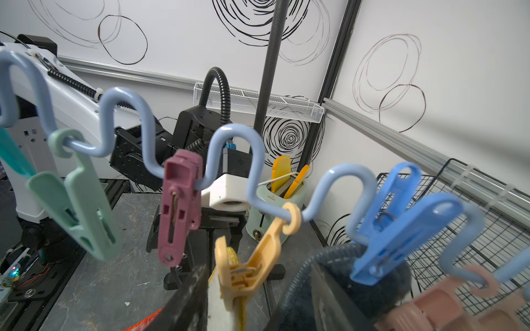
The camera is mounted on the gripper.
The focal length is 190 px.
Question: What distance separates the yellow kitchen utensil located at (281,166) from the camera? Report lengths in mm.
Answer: The distance between the camera and the yellow kitchen utensil located at (281,166) comes out to 617 mm.

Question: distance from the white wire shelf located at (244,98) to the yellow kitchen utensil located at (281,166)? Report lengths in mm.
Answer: Measured point to point, the white wire shelf located at (244,98) and the yellow kitchen utensil located at (281,166) are 248 mm apart.

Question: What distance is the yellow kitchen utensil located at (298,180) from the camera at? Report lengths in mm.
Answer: The yellow kitchen utensil located at (298,180) appears at a camera distance of 578 mm.

